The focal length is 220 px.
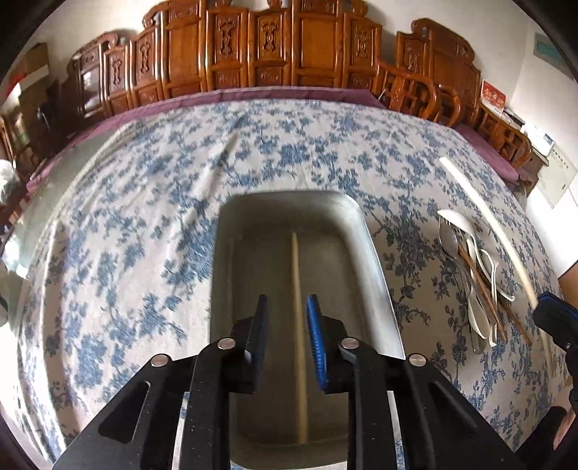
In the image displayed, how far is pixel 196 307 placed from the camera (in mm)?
184

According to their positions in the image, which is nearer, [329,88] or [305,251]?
[305,251]

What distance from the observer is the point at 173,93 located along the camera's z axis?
884 millimetres

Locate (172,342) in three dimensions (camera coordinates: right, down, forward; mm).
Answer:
(-102, 85, 163)

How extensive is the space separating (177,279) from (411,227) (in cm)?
27.4

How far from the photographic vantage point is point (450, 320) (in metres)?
0.18

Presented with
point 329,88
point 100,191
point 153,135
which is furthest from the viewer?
point 329,88

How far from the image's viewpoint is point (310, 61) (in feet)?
2.75

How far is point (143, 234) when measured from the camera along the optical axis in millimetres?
229

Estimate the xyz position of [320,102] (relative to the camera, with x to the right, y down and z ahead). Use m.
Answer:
(0.084, -0.372, 0.485)

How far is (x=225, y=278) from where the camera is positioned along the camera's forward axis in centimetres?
17.7

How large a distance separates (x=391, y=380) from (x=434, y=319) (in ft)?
0.53

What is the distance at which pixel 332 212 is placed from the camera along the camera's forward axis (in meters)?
0.21

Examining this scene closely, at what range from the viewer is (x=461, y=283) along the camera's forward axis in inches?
8.03

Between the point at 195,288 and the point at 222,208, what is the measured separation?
8.0 cm

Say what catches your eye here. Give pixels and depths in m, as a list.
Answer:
- blue floral cloth (325, 144): 0.350 m
- metal tray (372, 254): 0.162 m

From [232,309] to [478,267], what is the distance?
30.7 cm

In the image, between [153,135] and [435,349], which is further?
[153,135]
